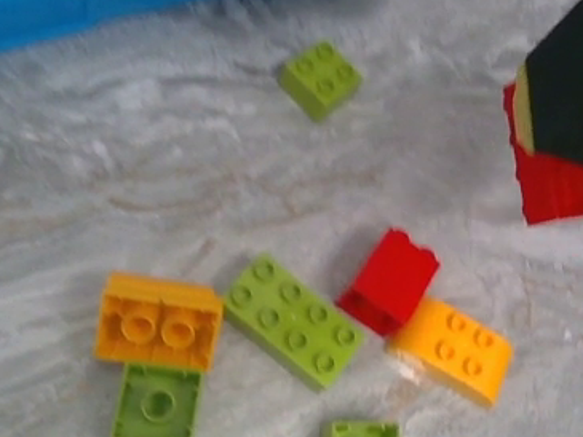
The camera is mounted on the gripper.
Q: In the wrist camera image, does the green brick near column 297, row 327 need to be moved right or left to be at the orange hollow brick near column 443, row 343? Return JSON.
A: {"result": "right"}
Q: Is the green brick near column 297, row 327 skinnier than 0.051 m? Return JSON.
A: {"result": true}
